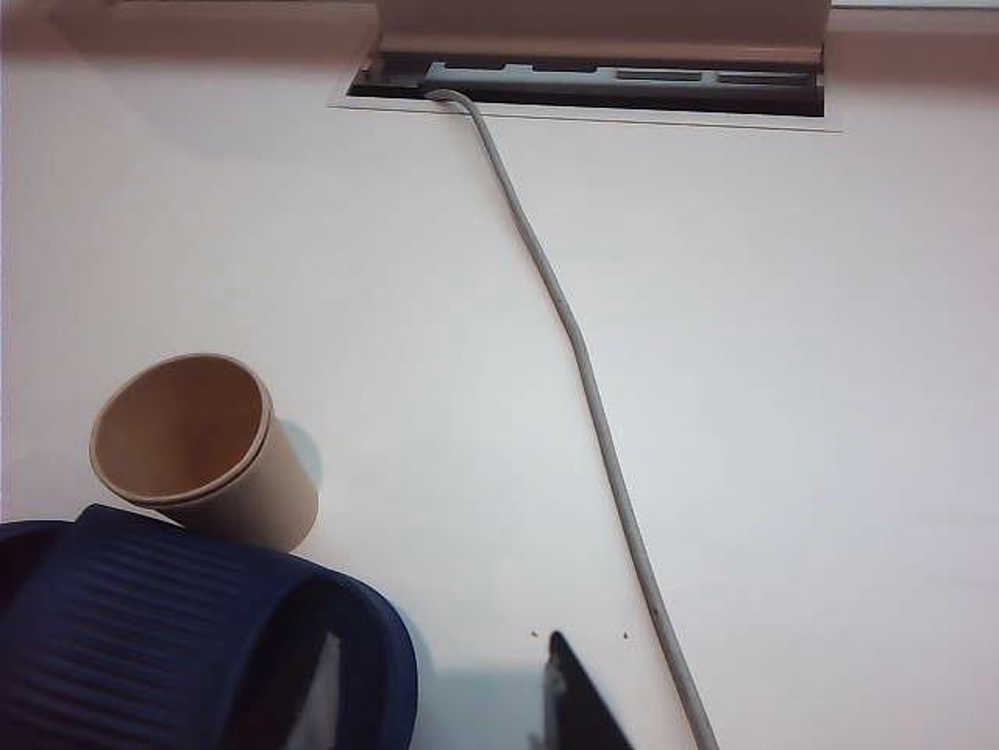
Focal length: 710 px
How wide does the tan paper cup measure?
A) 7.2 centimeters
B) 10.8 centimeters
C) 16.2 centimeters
A) 7.2 centimeters
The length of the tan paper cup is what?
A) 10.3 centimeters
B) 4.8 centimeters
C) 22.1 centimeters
A) 10.3 centimeters
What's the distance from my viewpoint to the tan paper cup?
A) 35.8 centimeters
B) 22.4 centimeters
A) 35.8 centimeters
